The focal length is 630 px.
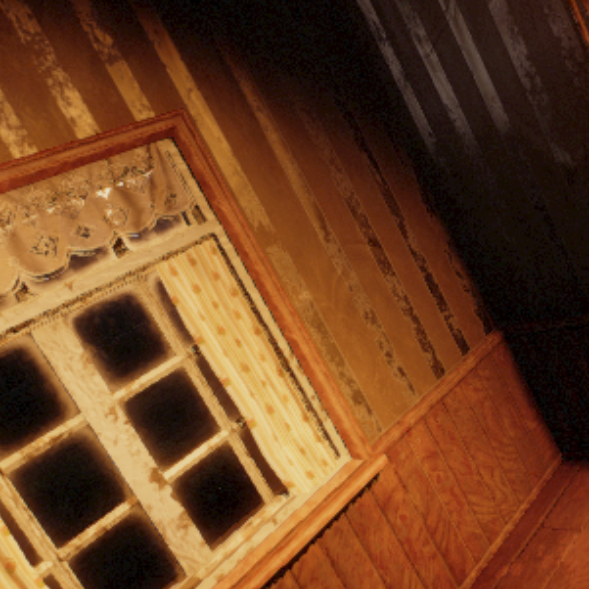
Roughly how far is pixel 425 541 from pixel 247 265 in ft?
4.83

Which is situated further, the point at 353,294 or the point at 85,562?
the point at 85,562

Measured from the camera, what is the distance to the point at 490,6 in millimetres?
2517

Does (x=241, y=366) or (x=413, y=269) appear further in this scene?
(x=413, y=269)

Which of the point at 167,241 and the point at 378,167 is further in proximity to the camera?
the point at 378,167

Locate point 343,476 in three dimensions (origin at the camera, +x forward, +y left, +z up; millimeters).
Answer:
(2595, -221, -747)

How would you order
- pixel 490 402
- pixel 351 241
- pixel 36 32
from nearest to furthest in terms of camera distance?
pixel 36 32, pixel 351 241, pixel 490 402

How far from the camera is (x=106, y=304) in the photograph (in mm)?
22916

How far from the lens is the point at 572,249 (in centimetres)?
274

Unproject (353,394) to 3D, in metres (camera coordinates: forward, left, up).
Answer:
(2.78, -0.28, -0.44)

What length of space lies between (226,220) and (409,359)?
43.4 inches

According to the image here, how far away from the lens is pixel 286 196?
109 inches

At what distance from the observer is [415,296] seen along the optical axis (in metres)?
3.05

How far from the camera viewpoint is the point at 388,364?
2.90 metres

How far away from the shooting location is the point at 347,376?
9.12ft

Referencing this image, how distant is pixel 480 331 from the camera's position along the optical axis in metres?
3.24

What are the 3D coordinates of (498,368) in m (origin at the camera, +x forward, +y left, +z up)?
(3.21, -1.10, -0.40)

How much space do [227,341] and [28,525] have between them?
84 centimetres

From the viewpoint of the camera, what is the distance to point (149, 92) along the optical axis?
2547 mm

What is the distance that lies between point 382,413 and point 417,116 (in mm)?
1482

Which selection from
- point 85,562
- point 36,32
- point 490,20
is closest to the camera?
point 36,32

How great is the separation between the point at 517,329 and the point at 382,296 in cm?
82

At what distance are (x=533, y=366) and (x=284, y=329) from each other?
149 cm
